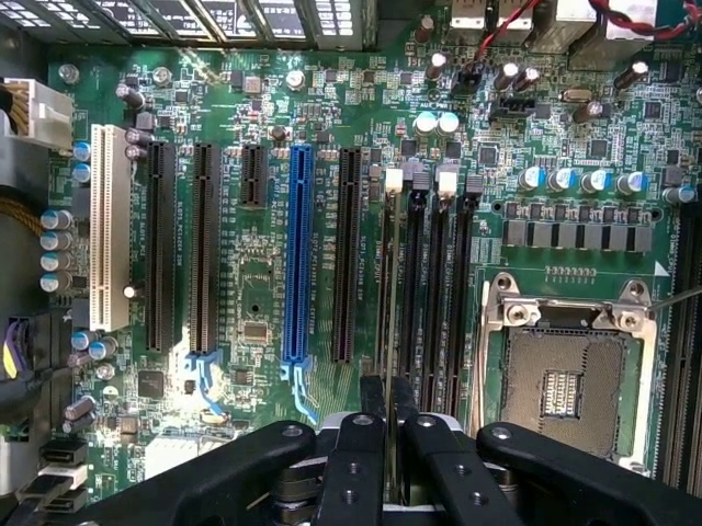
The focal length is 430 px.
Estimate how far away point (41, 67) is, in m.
0.18
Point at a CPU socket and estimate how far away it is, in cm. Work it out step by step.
Pixel: (566, 377)
Edge pixels: (474, 362), (651, 376)
Size in pixels = sqrt((651 - 474)**2 + (376 - 362)**2) = 178 px
Actual size ~ 7.7 cm
Depth = focal length * actual size / size in pixels = 430 * 7.7 / 178 = 18.6 cm
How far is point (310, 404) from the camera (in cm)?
19.1
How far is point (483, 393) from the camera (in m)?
0.19
